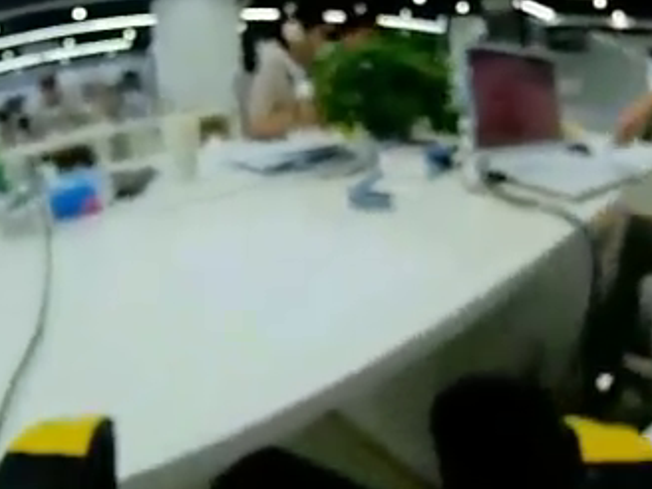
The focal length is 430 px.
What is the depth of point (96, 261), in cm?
48.0
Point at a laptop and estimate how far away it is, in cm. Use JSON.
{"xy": [517, 96], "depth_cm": 86.5}
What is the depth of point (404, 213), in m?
0.61
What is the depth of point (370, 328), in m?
0.34
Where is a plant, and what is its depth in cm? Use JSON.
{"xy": [380, 84], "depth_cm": 79.1}
